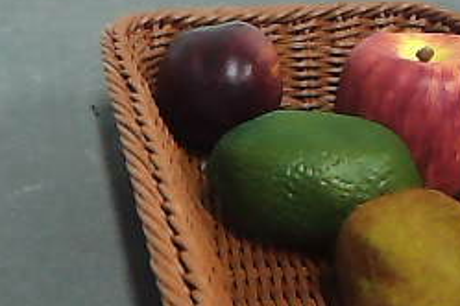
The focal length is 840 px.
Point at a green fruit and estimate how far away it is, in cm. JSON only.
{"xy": [290, 172], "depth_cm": 31.7}
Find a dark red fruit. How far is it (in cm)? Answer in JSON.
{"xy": [217, 83], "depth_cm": 38.1}
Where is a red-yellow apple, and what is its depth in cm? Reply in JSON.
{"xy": [435, 87], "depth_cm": 34.1}
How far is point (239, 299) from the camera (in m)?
0.32
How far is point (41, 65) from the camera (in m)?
0.54
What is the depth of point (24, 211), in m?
0.39
